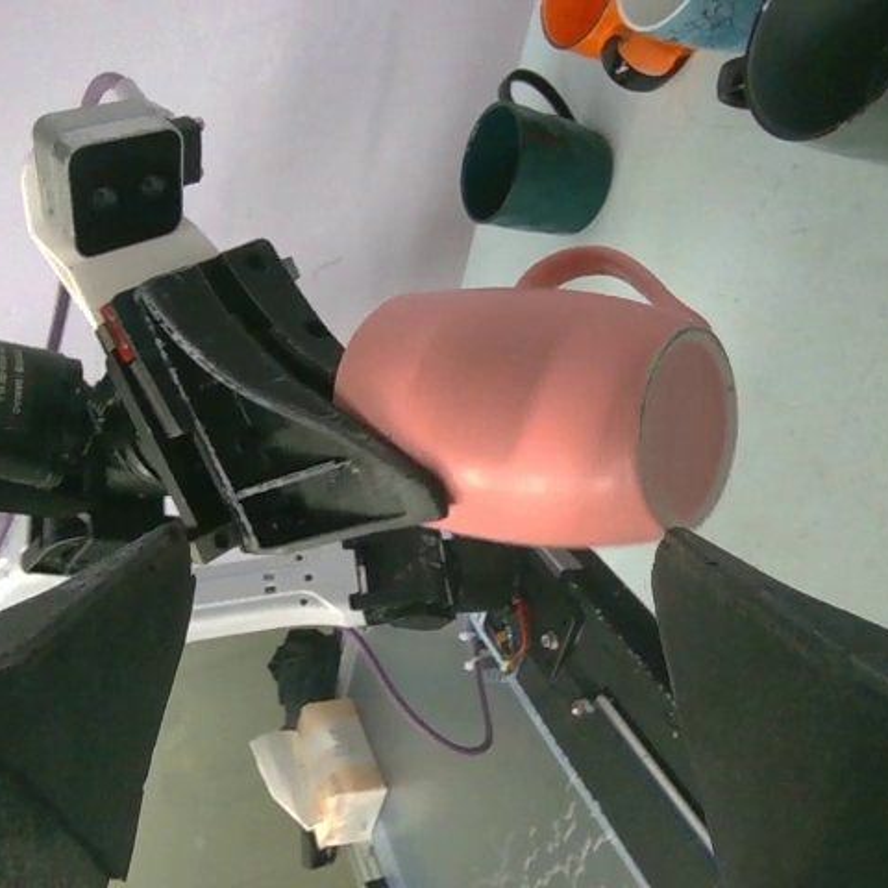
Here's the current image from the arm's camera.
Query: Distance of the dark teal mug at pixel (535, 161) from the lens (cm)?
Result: Roughly 55.7cm from the viewpoint.
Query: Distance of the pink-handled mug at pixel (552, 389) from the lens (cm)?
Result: Roughly 21.1cm from the viewpoint.
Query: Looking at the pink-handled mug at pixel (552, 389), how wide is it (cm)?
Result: Just about 9.2cm.
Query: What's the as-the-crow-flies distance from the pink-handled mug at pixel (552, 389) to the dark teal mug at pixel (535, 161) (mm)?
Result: Close to 394mm.
